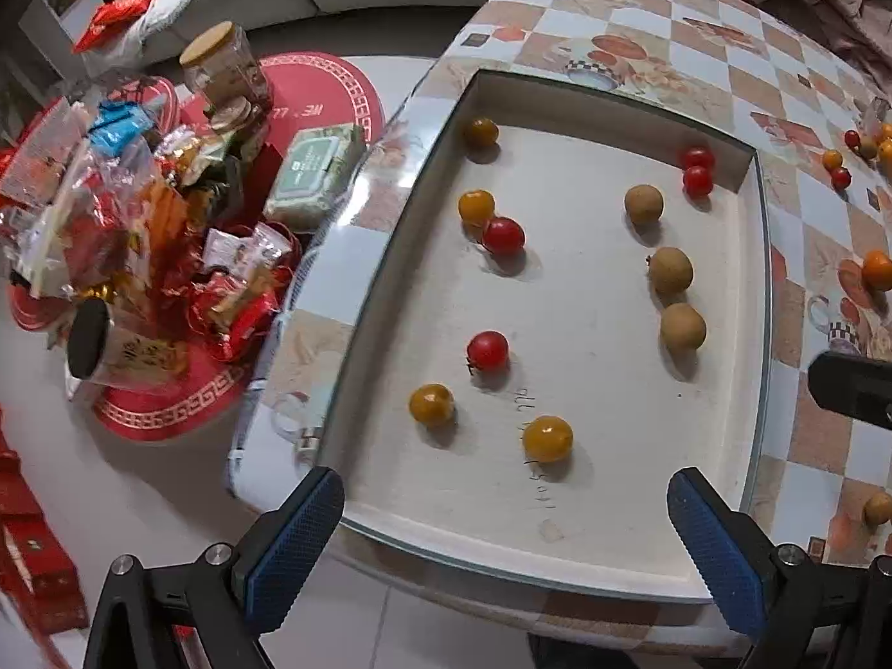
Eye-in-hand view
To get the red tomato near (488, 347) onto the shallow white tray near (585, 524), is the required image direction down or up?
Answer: Down
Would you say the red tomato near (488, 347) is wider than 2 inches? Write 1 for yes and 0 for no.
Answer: 0
